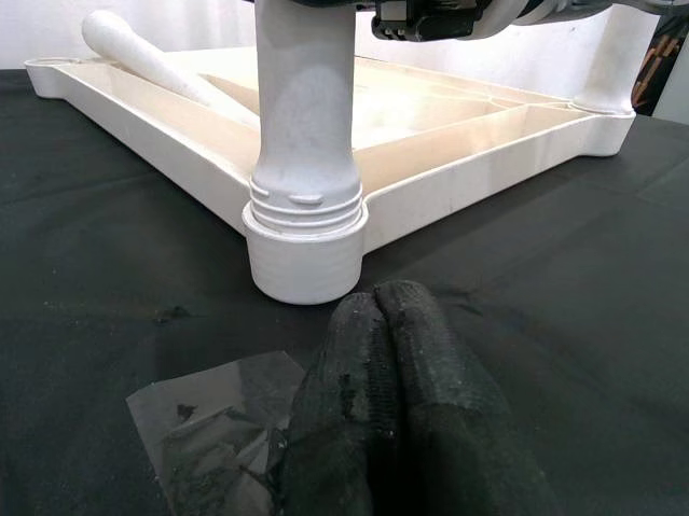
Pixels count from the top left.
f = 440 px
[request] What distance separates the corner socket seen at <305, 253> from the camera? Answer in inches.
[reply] 7.5 in.
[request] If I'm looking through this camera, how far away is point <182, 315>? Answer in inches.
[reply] 7.9 in.
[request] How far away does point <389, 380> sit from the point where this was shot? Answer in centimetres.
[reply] 6.5 cm.
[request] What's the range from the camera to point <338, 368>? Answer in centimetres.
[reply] 6.7 cm.
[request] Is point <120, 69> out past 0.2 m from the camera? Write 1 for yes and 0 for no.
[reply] 1
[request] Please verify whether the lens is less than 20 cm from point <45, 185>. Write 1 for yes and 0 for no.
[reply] 0
